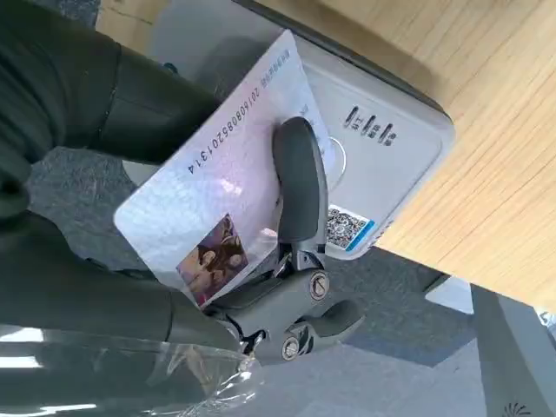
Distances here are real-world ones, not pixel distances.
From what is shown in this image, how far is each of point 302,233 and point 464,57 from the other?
0.361ft

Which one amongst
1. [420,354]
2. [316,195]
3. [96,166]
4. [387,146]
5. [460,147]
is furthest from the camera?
[420,354]

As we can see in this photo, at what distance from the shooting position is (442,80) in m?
0.166

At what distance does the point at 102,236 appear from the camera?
122.5 cm

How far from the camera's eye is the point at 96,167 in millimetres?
1057

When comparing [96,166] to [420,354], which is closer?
[96,166]

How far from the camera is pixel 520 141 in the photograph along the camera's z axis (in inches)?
7.35

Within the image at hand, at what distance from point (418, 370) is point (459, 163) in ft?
6.500

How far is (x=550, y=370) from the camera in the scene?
42.13 inches

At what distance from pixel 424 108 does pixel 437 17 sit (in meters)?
0.040

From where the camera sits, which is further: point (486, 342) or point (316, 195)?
point (486, 342)

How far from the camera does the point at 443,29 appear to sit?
0.153 metres

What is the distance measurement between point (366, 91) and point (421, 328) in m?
1.725

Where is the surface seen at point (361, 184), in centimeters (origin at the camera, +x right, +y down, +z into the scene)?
(3.7, -1.0, 16.3)

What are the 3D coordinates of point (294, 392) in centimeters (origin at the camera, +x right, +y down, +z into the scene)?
(8.5, 95.3, 193.1)

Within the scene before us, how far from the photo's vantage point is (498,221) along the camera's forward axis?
8.66 inches

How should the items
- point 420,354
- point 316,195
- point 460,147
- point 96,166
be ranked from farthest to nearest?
1. point 420,354
2. point 96,166
3. point 460,147
4. point 316,195

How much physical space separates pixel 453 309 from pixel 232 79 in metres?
1.677

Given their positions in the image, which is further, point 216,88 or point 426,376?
point 426,376

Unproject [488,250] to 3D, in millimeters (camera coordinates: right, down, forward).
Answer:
(135, 27, 235)

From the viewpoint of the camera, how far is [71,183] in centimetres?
108.8

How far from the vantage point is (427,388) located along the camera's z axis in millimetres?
2009

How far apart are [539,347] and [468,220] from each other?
122.4 cm
